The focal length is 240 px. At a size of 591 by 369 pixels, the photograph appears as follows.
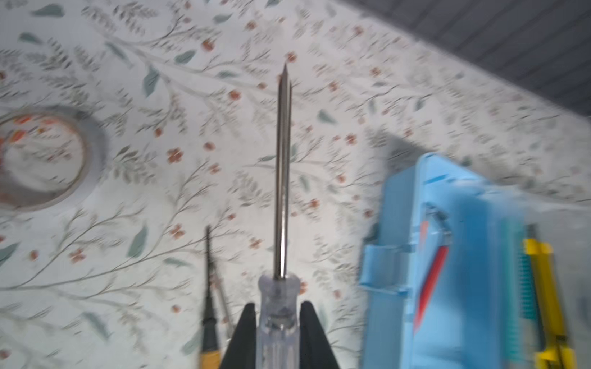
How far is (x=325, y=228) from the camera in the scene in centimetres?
30.7

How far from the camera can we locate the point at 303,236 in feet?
0.966

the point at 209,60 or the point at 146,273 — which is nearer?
the point at 146,273

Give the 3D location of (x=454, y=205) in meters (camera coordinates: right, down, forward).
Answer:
(0.234, 0.028, 0.379)

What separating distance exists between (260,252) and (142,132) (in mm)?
182

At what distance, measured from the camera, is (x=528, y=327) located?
0.259 meters

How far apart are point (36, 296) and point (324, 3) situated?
20.10 inches

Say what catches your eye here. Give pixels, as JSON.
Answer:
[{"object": "clear-handled screwdriver", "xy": [282, 186]}]

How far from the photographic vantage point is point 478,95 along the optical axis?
19.17 inches

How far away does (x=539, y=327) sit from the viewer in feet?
0.872

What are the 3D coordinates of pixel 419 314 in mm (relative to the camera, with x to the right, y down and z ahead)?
(150, 149, 314)

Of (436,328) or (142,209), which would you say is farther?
(436,328)

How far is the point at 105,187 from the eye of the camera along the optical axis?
0.231 m

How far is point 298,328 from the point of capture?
8.0cm

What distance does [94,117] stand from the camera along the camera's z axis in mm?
241

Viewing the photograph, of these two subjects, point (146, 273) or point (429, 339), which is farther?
point (429, 339)

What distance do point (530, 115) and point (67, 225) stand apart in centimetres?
77.8

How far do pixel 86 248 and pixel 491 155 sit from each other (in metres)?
0.598
